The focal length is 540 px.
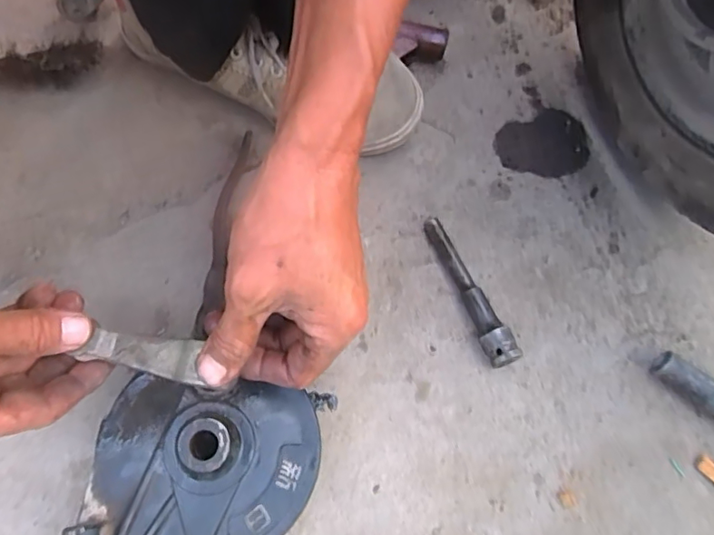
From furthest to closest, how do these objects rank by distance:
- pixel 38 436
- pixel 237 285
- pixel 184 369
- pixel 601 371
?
pixel 601 371 → pixel 38 436 → pixel 184 369 → pixel 237 285

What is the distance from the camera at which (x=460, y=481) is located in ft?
1.171

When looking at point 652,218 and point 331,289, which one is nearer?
point 331,289

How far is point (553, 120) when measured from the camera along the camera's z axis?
1.607 feet

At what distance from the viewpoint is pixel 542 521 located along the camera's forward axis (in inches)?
13.86

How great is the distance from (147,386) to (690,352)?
0.383 m

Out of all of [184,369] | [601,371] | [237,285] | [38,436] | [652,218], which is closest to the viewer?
[237,285]

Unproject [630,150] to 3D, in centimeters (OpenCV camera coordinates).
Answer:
(21.8, -9.3, 45.2)

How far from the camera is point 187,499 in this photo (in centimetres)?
29.4

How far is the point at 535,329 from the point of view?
1.336 feet

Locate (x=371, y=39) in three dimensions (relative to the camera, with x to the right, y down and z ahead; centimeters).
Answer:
(0.6, -10.5, 25.4)

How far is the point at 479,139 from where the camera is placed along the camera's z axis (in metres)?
0.475

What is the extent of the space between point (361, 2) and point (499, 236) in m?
0.235

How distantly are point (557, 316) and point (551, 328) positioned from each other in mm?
12

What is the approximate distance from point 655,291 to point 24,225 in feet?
1.613

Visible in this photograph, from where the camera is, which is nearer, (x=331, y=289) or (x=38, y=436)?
(x=331, y=289)

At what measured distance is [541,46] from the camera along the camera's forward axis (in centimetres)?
53.3

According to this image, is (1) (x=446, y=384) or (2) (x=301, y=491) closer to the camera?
(2) (x=301, y=491)

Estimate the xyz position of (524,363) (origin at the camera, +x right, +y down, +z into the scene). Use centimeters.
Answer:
(11.9, 6.8, 39.2)

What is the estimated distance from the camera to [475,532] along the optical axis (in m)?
0.345

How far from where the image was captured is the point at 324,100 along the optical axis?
25.2 centimetres

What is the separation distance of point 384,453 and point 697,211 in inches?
11.10

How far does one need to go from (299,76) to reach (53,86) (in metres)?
0.301
